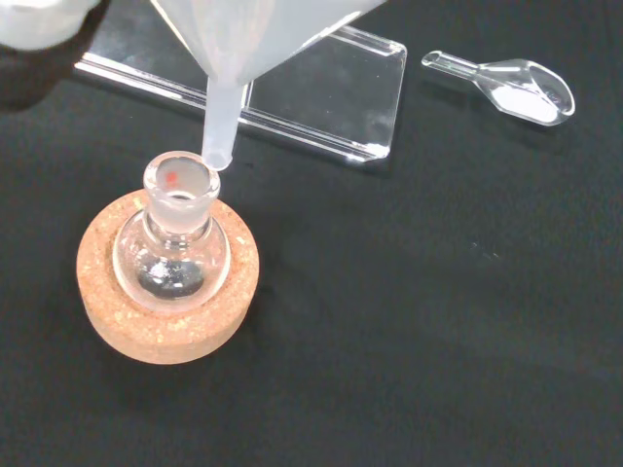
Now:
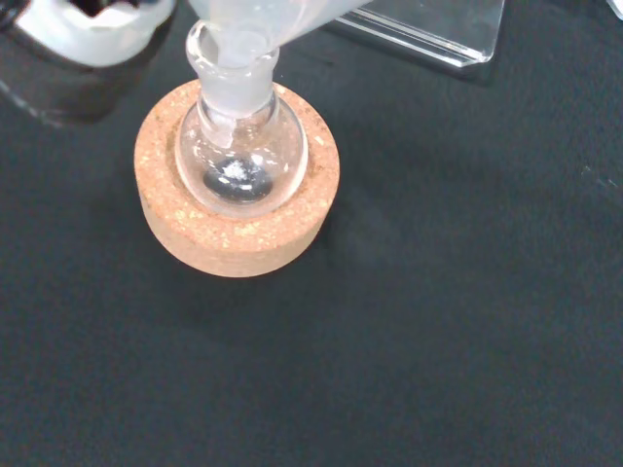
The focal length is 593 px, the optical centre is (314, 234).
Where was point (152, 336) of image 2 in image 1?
[96, 425]
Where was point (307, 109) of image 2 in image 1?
[229, 213]
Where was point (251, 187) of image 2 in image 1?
[183, 285]
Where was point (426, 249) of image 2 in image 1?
[341, 325]
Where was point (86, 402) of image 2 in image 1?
out of view
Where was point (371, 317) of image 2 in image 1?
[294, 391]
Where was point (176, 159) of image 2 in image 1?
[114, 265]
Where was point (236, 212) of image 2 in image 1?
[169, 309]
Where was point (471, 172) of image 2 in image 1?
[377, 254]
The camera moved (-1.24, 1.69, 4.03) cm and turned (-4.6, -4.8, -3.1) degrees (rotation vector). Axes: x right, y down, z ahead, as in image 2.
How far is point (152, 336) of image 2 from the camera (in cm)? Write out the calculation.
Same point in image 1: (96, 425)
Lens distortion: small
Corrected for the turn = (96, 425) rotated by (4.6, 4.8, 3.1) degrees = (147, 359)
Shift in y = 359 - 336 = 23 px
Pixels from centre = 359 - 234 = 125 px
Depth = (focal length * move down - pixels from centre * move ahead) / shift = (593 * 1.69 - 125 * 4.03) / 23 = (1002.17 - 503.75) / 23 = 498.42 / 23 = 21.7 cm
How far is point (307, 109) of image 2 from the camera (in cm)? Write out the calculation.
Same point in image 1: (229, 213)
Lens distortion: small
Corrected for the turn = (229, 213) rotated by (4.6, 4.8, 3.1) degrees = (281, 162)
Shift in y = 162 - 109 = 53 px
Pixels from centre = 162 - 234 = -72 px
Depth = (focal length * move down - pixels from centre * move ahead) / shift = (593 * 1.69 - (-72) * 4.03) / 53 = (1002.17 - (-290.16)) / 53 = 1292.33 / 53 = 24.4 cm
